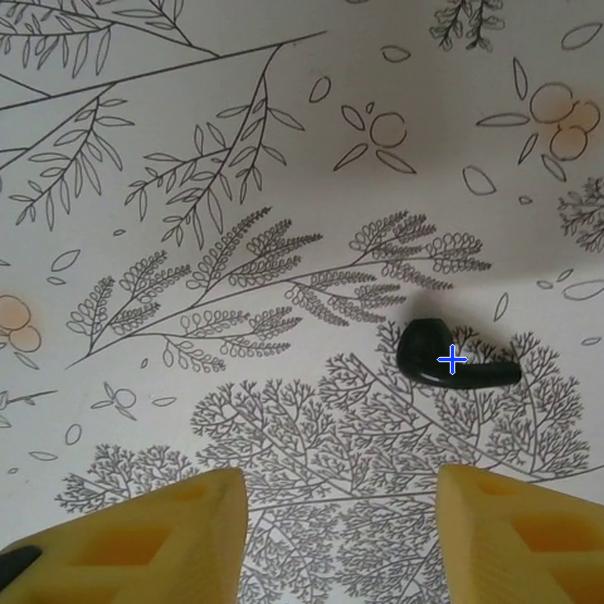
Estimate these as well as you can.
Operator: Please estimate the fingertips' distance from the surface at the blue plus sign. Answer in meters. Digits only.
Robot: 0.042
